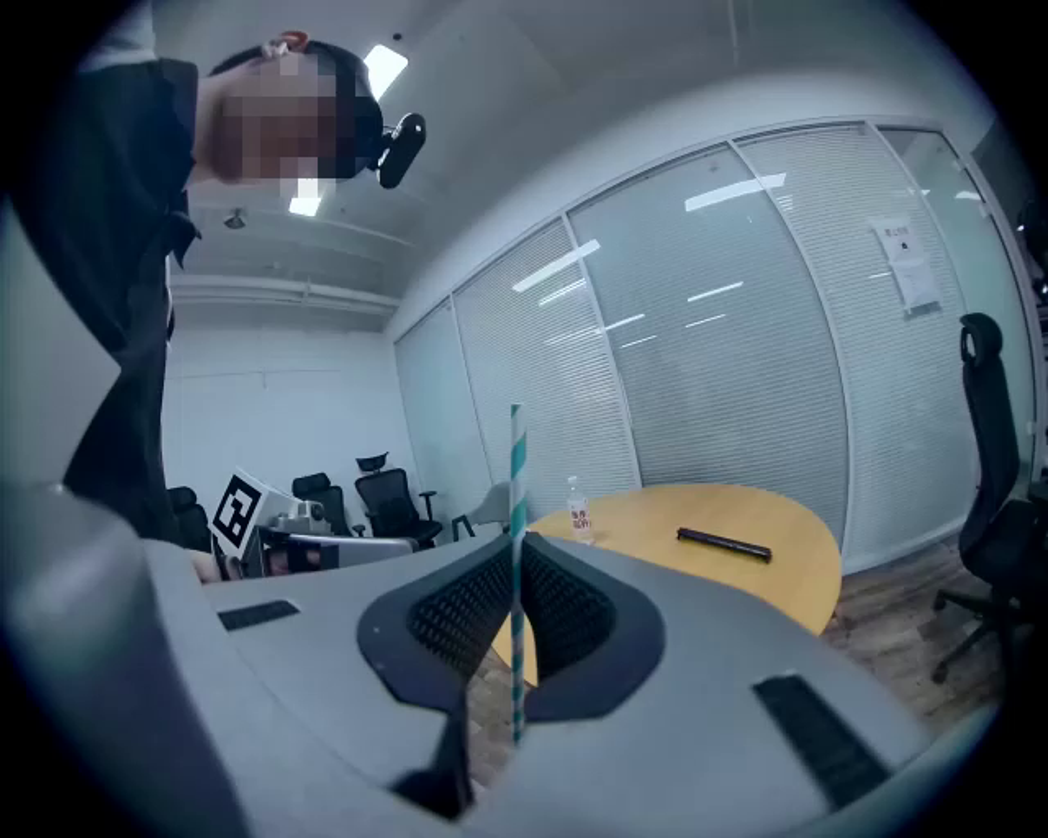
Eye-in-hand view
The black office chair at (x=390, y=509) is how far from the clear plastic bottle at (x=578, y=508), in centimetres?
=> 212.7 centimetres
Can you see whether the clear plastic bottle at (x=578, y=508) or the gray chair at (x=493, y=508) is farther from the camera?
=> The gray chair
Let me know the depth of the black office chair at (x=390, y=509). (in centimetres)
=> 212.7 centimetres
